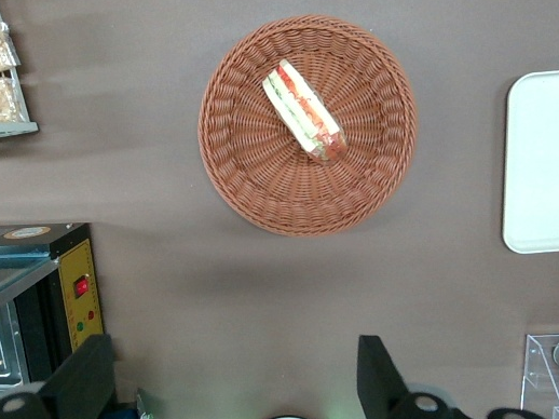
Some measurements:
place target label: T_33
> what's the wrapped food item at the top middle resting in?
a round wicker basket
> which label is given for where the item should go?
T_33
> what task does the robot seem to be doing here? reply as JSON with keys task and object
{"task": "pick and place", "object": "wrapped sandwich"}
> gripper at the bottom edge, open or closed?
open
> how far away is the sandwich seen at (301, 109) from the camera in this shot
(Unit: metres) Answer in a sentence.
Looking through the camera, the sandwich seen at (301, 109) is about 0.515m away.
